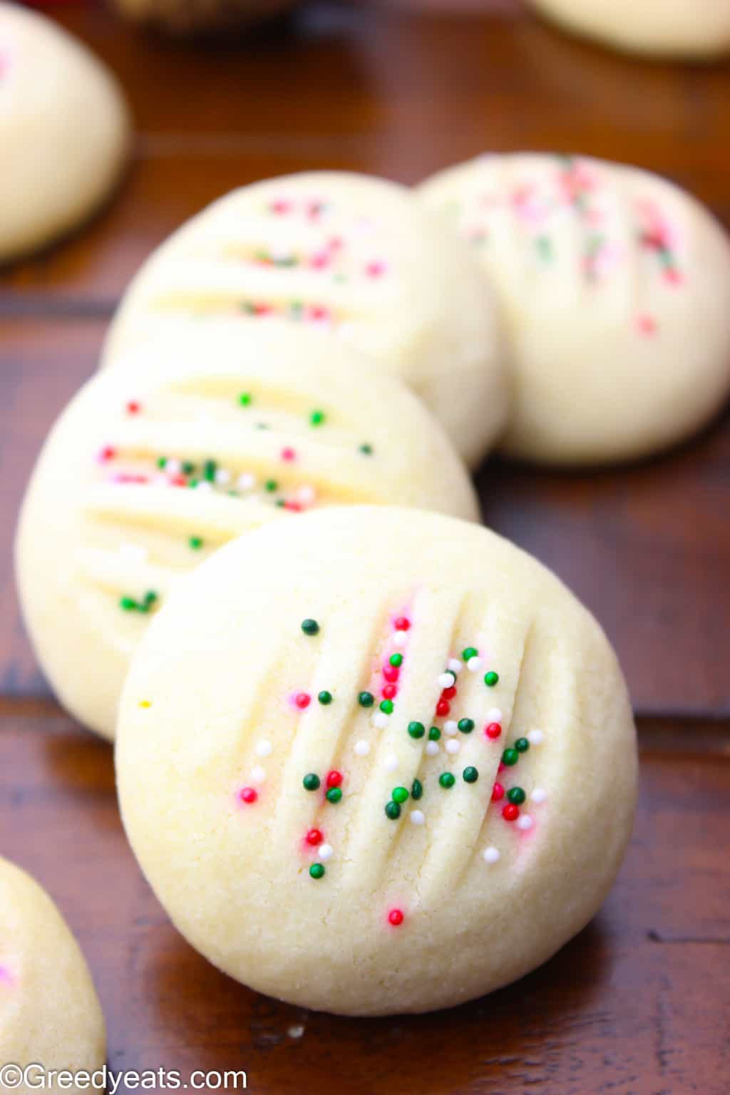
What's farther from the viewpoint: the round cookie at (374,760) or point (664,684)? point (664,684)
For the log: distance between point (381,715) and point (212,894) in inches? Round it. 1
Determine the distance from point (664,684) to the round cookie at (374,760). (Unit: inches) Round it. 2
Depth-wise, which is further back, point (381,715) or point (726,686)? point (726,686)
